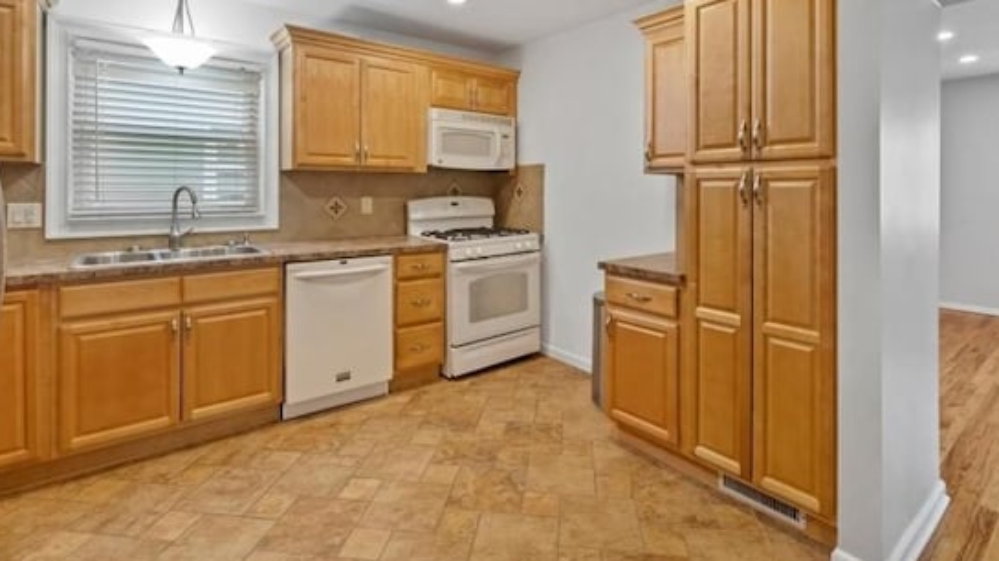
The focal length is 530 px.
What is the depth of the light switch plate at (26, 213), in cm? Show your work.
Edge pixels: (6, 215), (43, 215)
Real span ~ 18.4 cm
Span in pixels = 43 - 6 = 37 px
Distance = focal length * real span / span in pixels = 530 * 18.4 / 37 = 263.6 cm
